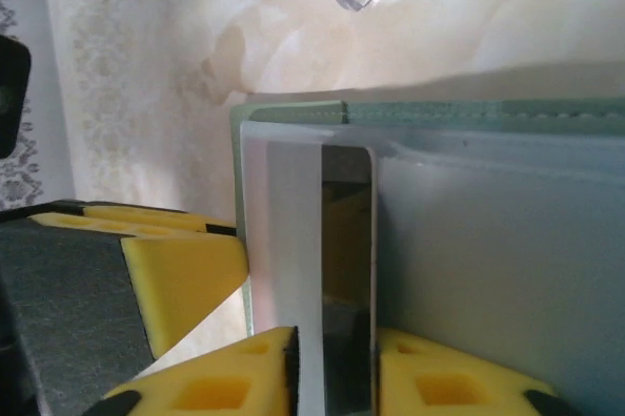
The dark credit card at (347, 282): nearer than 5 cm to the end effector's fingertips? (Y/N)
Y
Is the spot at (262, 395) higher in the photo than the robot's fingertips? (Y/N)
N
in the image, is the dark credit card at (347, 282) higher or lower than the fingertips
higher
